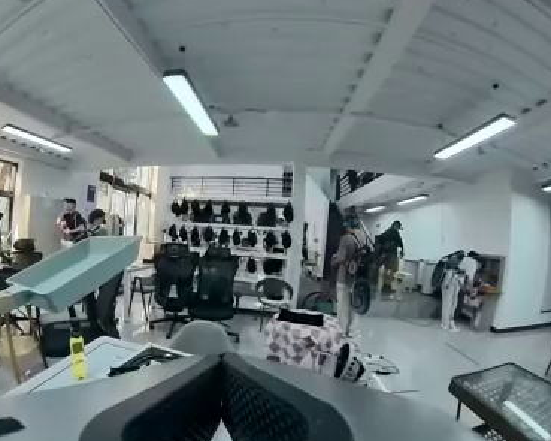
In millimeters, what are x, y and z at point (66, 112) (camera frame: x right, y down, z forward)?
(-2804, -1643, 2195)

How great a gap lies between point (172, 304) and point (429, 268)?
5.23m

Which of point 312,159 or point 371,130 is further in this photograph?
point 312,159

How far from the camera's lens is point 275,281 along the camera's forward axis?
10.867 ft

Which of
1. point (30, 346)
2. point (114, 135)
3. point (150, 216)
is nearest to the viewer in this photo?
point (30, 346)

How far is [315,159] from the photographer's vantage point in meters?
4.09

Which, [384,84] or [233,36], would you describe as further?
[384,84]

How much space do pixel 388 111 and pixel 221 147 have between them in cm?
272.9

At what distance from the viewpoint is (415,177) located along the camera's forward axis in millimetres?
4142

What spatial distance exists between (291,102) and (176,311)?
2.86 m

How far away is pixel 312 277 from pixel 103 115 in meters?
5.57

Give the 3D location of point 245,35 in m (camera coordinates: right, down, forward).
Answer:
(-0.169, -1.536, 1.614)

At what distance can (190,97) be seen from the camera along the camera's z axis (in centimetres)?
187.5

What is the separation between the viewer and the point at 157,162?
4.01 metres

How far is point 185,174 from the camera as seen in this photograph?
562.9 centimetres

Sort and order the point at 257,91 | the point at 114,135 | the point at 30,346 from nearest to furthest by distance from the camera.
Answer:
the point at 30,346 < the point at 257,91 < the point at 114,135

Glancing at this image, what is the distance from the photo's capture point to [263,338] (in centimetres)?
264.5

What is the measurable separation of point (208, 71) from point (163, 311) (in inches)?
125.43

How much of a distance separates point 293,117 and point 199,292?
2.61 m

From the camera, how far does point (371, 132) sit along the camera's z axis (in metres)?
3.25

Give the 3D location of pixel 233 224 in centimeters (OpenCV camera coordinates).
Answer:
(-63.3, 6.4, 342.3)

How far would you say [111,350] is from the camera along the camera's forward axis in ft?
2.12

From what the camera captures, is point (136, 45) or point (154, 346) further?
point (136, 45)
